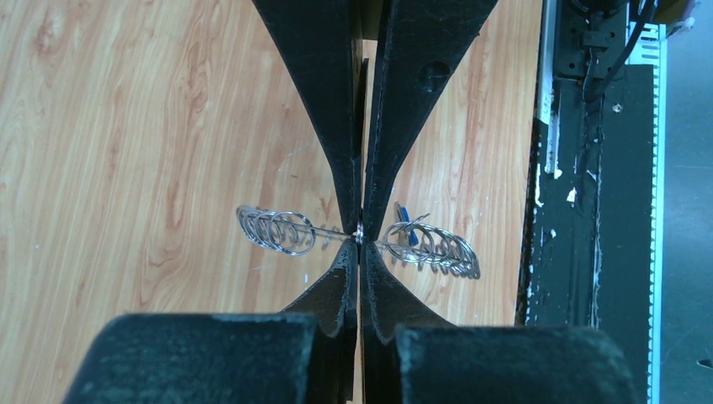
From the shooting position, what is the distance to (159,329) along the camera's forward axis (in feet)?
0.108

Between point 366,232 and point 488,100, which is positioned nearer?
point 366,232

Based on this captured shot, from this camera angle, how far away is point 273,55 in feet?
1.317

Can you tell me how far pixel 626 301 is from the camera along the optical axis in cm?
35.4

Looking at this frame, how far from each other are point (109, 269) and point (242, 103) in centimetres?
22.3

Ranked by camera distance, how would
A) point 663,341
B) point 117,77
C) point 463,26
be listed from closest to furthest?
point 463,26 → point 663,341 → point 117,77

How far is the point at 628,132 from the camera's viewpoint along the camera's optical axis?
1.233 ft

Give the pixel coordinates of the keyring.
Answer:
(430,247)

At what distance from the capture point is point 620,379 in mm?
31

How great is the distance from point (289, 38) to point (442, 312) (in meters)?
0.328

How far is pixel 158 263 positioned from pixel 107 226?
0.070m

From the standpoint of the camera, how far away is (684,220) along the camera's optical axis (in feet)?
1.194

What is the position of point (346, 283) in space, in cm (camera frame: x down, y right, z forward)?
(2.1, -0.4, 9.8)

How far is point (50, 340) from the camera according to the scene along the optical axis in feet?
1.207

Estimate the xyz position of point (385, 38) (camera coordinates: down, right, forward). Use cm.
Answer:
(-3.8, 0.5, 8.3)

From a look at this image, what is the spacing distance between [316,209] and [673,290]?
36.5 cm

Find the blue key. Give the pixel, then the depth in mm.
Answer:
(403, 214), 369 mm

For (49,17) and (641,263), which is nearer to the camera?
(641,263)

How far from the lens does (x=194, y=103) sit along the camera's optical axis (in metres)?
0.397
